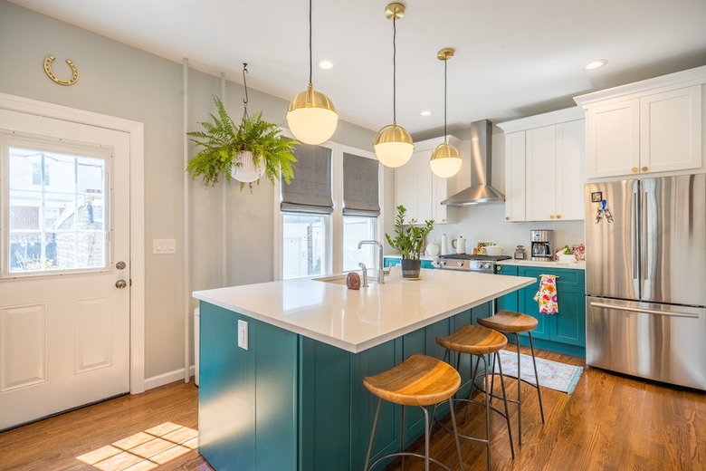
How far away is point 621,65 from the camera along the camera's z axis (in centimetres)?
291

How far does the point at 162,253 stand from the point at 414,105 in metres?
3.04

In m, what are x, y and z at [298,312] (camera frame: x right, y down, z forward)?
(-0.24, 0.33, 1.44)

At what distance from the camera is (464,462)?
6.00 ft

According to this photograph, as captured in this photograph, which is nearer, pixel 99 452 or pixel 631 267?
pixel 99 452

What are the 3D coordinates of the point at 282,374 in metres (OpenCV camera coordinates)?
(-0.29, 0.57, 1.36)

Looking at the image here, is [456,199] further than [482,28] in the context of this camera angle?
Yes

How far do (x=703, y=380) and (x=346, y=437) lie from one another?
2.97 meters

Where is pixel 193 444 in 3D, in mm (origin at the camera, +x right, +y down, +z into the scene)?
(-946, 1236, 1975)

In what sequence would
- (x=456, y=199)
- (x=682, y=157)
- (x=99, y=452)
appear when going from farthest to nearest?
(x=456, y=199) > (x=682, y=157) > (x=99, y=452)

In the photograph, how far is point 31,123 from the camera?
2.15 metres

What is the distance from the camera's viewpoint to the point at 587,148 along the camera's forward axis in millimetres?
3137

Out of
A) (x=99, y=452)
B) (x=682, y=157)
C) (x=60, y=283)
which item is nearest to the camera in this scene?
(x=99, y=452)

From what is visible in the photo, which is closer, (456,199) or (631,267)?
(631,267)

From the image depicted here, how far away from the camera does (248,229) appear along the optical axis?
3.27 metres

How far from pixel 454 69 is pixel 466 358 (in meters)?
2.46

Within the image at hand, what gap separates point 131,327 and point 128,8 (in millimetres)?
2228

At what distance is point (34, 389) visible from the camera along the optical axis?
2.18 m

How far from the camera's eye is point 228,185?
3.09 metres

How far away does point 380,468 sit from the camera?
69.0 inches

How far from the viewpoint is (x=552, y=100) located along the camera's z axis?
3721mm

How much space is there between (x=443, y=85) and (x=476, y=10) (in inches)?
44.2

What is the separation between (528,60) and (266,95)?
2.46m
